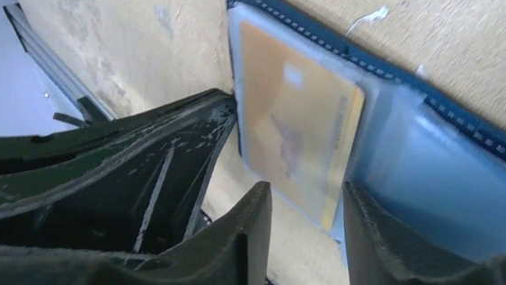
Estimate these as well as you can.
For the fingertips to be even with the gold credit card, the arm must advance 18 millimeters.
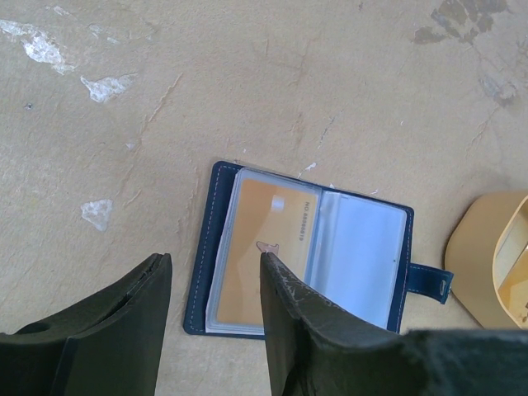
For the fingertips to be even with the gold credit card @ [277, 208], the arm must advance 62 millimeters.
